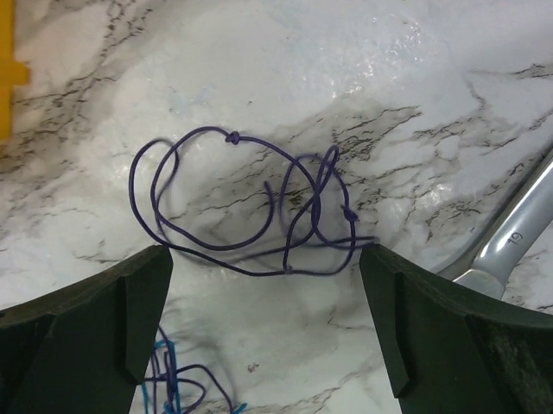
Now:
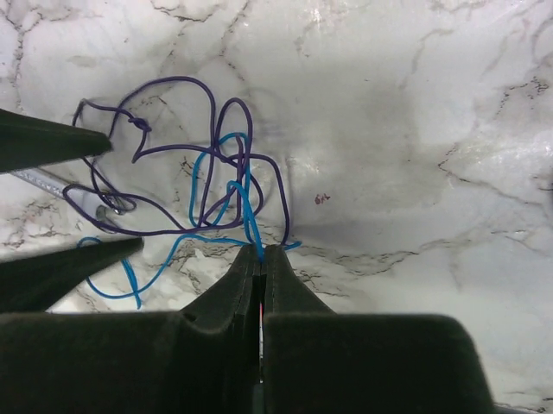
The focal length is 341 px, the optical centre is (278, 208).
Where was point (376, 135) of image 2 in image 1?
[277, 313]
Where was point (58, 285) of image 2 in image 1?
moved
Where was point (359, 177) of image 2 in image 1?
[275, 344]
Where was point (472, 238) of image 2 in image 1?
[371, 365]
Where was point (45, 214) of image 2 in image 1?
out of view
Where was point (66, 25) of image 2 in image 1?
out of view
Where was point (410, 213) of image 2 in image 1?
[322, 360]
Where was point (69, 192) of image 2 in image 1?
out of view
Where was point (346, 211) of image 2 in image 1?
[275, 372]
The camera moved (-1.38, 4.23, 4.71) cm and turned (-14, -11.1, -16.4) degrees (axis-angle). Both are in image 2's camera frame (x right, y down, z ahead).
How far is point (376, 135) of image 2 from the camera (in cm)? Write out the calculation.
Same point in image 1: (277, 313)
Lens distortion: small
Corrected for the turn = (277, 313) rotated by (14, 11.1, 16.4) degrees = (325, 233)
Shift in y = 233 - 135 = 98 px
Pixels from centre = 233 - 208 = 25 px
Depth = (focal length * move down - pixels from centre * move ahead) / shift = (341 * 4.23 - 25 * 4.71) / 98 = (1442.43 - 117.75) / 98 = 1324.68 / 98 = 13.5 cm
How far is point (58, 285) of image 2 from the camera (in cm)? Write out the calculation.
Same point in image 1: it moved, so can't triangulate
Depth ≈ 13.0 cm
